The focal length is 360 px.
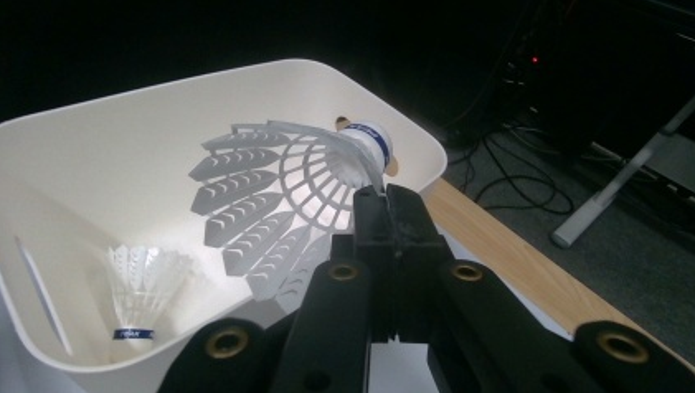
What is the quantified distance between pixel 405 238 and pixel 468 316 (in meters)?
0.025

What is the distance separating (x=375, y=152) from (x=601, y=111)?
1605mm

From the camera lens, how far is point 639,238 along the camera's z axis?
1.432 metres

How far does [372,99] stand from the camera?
30.8 cm

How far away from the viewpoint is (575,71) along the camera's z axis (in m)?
1.518

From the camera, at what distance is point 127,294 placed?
0.256m

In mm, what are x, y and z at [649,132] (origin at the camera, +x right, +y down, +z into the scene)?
(1165, -245, 1373)

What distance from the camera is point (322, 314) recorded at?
6.0cm

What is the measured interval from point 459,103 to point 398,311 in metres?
1.466

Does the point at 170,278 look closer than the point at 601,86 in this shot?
Yes

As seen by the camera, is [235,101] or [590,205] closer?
[235,101]

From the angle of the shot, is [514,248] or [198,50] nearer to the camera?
[514,248]

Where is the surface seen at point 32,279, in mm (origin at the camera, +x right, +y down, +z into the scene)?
(-169, 45, 191)

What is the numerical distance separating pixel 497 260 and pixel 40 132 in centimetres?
43.6

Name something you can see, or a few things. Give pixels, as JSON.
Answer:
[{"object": "plastic shuttlecock", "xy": [279, 197]}]

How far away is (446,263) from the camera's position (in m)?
0.073

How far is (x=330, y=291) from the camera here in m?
0.066

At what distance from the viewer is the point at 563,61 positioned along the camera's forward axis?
1.591 meters
